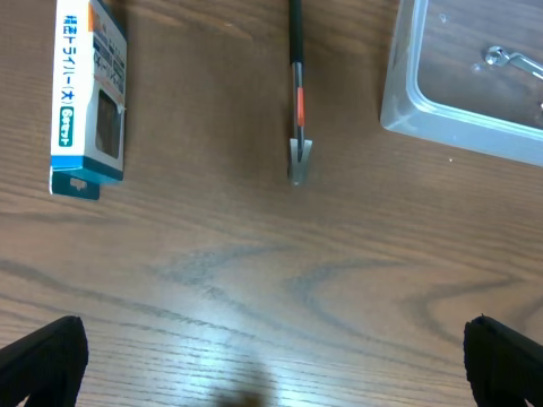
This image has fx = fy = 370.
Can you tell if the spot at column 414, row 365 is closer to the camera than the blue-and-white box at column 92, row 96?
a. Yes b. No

b. No

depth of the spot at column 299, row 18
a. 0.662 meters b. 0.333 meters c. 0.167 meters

b. 0.333 meters

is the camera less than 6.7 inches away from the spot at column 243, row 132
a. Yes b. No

b. No

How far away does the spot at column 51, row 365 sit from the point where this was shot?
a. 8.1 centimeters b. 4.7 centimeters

a. 8.1 centimeters

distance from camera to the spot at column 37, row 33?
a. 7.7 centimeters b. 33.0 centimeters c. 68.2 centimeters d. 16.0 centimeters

b. 33.0 centimeters

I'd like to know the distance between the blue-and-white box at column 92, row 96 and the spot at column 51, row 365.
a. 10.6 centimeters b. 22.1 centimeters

b. 22.1 centimeters

